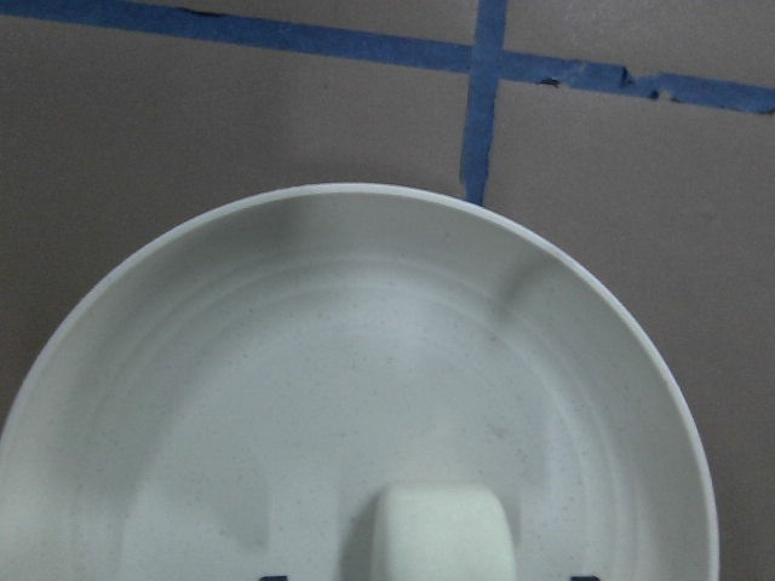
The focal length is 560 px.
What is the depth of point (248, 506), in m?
0.183
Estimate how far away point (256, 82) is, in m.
0.193
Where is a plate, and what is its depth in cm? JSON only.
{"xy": [363, 339], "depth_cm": 18.7}
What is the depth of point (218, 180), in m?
0.191
